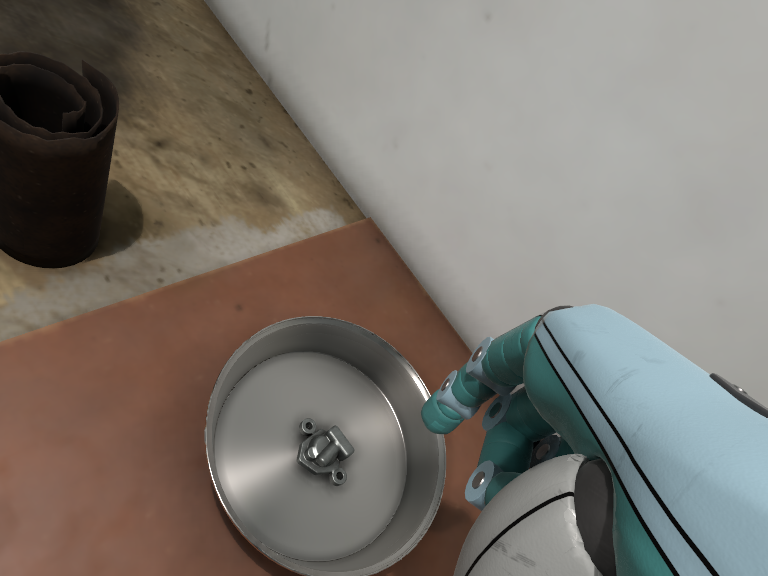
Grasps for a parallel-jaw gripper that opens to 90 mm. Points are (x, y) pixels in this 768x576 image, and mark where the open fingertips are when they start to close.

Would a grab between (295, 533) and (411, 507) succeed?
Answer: No

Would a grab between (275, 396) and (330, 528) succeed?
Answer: No

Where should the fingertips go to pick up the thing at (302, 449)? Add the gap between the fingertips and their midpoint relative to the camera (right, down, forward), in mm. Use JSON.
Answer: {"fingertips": [[304, 491], [335, 419]], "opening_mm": 49, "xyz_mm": [-38, 100, 302]}

